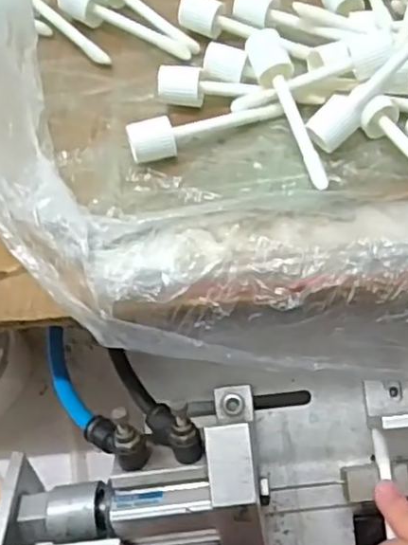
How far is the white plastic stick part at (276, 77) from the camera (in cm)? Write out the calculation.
Edges: (251, 34), (328, 183)
True size ≈ 8.1 cm
Size in pixels = √((328 - 251)² + (183 - 34)²) = 168 px
Focal length ≈ 650 px
Distance from the camera = focal length × true size / size in pixels = 650 × 8.1 / 168 = 31.3 cm
